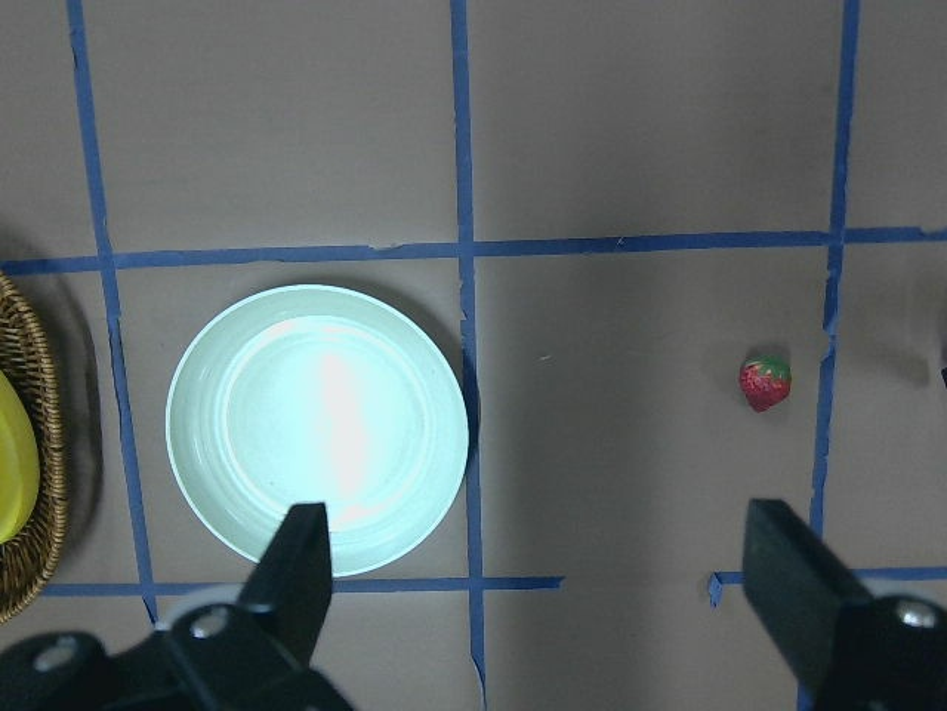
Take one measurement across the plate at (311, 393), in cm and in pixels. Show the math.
True span ≈ 19.8 cm
Edges: (167, 401), (466, 454)
Span in pixels = sqrt((466 - 167)^2 + (454 - 401)^2) = 304 px
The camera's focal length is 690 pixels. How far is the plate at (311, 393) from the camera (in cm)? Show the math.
Depth = focal length * true span / span in pixels = 690 * 19.8 / 304 = 44.9 cm
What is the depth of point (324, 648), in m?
0.507
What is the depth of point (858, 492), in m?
0.479
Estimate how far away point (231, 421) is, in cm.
46.5
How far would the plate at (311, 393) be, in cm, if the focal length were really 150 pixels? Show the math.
Depth = focal length * true span / span in pixels = 150 * 19.8 / 304 = 9.8 cm
